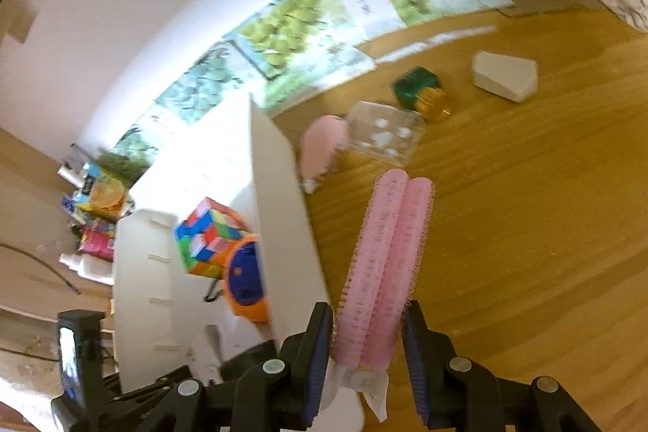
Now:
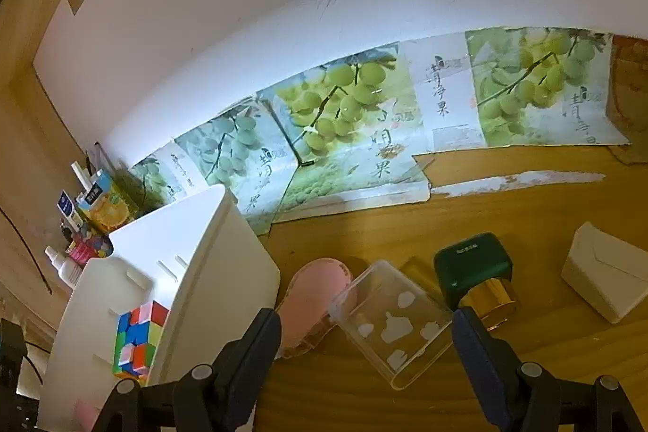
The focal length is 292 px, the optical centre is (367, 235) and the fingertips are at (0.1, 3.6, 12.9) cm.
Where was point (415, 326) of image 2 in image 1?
[394, 133]
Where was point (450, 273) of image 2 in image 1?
[403, 88]
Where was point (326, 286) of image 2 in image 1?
[328, 130]
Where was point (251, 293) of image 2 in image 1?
[280, 158]
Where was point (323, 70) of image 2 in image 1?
[273, 6]
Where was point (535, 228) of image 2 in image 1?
[452, 63]
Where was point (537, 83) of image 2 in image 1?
out of view
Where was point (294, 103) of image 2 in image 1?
[254, 35]
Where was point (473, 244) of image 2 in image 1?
[413, 74]
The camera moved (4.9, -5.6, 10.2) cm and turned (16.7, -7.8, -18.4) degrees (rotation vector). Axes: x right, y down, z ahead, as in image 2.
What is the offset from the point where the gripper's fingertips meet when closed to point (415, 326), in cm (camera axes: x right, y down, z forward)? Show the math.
Same point in image 1: (394, 133)
Lens distortion: too large to triangulate
Depth by eye ≈ 16.8 cm
Right of the camera ≈ 2.9 cm
Down from the camera ≈ 5.5 cm
From the fingertips = (right, down, depth) - fingertips = (2.9, 5.5, 16.8) - (0.1, 3.6, 12.9) = (2.8, 1.9, 3.9) cm
Between the fingers? no
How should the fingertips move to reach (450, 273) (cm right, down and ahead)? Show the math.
Same point in image 1: (403, 88)
Lens distortion: too large to triangulate
Depth by eye ≈ 14.3 cm
Right of the camera = (x - centre x) · depth / focal length = (450 - 367) · 14.3 / 292 = 4.1 cm
Down from the camera = (y - centre y) · depth / focal length = (273 - 235) · 14.3 / 292 = 1.9 cm
From the fingertips = (right, down, depth) - fingertips = (4.1, 1.9, 14.3) - (0.1, 3.6, 12.9) = (4.0, -1.7, 1.4) cm
Between the fingers? no
